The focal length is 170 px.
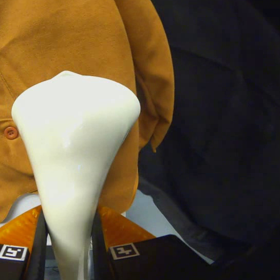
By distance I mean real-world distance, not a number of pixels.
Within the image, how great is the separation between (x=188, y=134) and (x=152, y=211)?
0.63 meters

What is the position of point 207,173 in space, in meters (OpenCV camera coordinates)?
(0.280, 0.145, 0.615)

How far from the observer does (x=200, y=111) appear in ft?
1.85

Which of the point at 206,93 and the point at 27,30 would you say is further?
the point at 206,93

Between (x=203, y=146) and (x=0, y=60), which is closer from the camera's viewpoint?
(x=0, y=60)

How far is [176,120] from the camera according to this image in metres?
0.66

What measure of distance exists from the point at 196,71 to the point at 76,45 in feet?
1.72

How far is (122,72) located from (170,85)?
0.282ft

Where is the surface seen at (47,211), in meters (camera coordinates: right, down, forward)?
(-0.062, 0.063, 0.099)

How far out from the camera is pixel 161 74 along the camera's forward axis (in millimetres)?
197

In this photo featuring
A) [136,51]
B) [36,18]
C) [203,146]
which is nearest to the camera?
[36,18]

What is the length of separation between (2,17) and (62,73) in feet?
0.28

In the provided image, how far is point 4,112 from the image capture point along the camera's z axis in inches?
4.82

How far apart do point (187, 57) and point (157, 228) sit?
39.95 inches

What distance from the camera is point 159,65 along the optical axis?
0.18m

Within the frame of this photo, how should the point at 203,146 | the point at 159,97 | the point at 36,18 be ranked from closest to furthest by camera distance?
the point at 36,18
the point at 159,97
the point at 203,146

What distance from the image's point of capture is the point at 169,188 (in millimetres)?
831

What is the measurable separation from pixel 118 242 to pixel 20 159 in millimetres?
147

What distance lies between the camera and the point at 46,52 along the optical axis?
0.11 meters

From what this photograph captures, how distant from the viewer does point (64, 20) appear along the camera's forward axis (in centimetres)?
9.4

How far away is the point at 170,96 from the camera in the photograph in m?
0.23

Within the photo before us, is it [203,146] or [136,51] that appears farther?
[203,146]

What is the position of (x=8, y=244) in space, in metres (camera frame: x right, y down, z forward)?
(-0.063, 0.071, 0.055)
